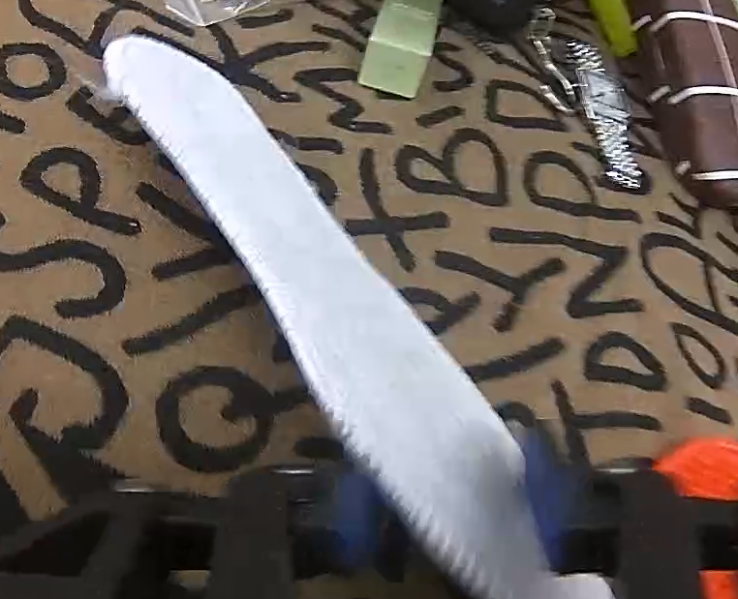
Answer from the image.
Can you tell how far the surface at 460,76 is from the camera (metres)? 0.282 metres from the camera.
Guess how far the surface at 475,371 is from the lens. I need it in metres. About 0.200 metres from the camera.
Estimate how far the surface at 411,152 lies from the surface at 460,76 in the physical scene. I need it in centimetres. It's about 5.9 centimetres.
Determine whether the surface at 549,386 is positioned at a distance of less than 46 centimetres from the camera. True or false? true
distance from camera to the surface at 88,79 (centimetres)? Its depth is about 21.2 centimetres.
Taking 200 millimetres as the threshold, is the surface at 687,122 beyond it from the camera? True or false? true
